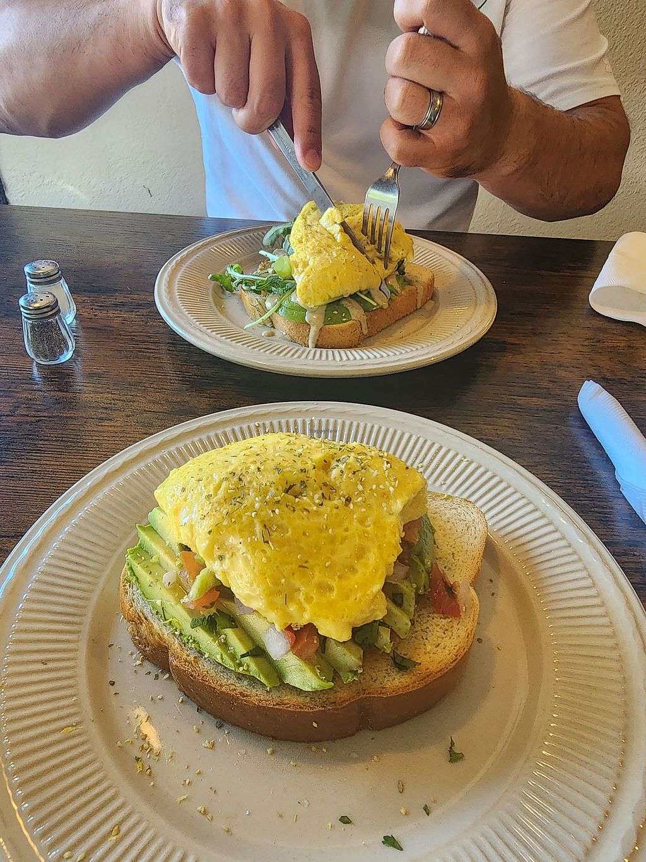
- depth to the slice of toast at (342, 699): 30.3 centimetres.
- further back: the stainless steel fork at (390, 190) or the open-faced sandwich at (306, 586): The stainless steel fork.
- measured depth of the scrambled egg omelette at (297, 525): 29.9 centimetres.
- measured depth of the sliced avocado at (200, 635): 31.2 centimetres.
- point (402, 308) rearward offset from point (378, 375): 9.8 centimetres.
